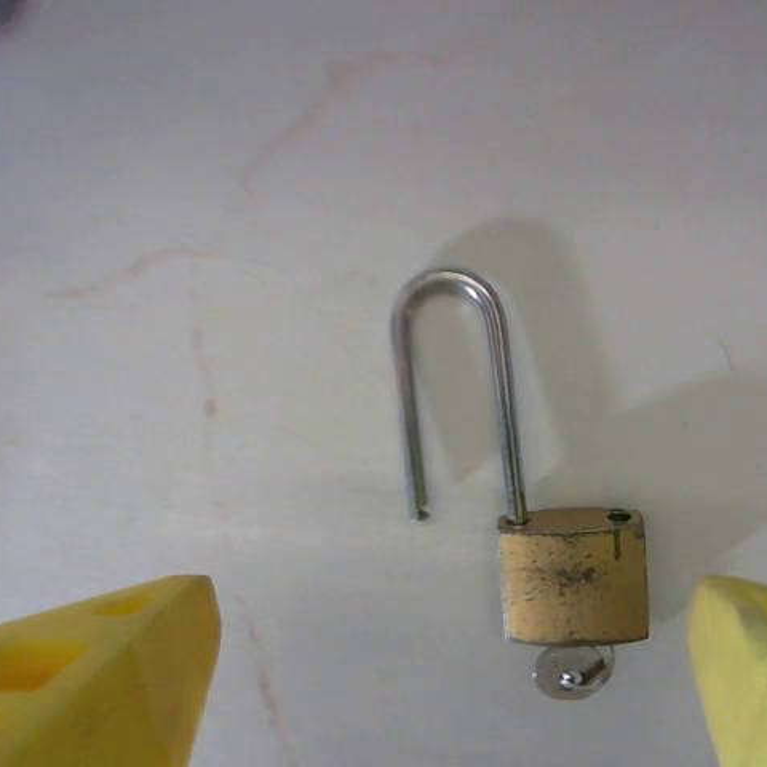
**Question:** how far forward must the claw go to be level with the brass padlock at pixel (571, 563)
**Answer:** ~29 mm.

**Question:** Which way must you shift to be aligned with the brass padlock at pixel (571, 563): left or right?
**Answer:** Right.

